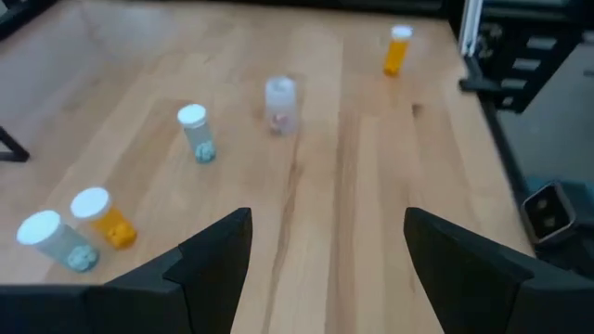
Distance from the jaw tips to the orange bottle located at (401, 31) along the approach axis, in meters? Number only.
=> 0.332
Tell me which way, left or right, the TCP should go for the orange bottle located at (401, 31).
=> right
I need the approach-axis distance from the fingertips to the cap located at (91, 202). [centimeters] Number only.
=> 10.3
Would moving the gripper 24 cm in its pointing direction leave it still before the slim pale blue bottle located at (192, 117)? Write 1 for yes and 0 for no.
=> 0
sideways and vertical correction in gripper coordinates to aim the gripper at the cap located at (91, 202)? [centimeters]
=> left: 16.6 and down: 4.3
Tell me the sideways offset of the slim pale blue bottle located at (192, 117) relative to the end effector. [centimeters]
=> left: 11.1
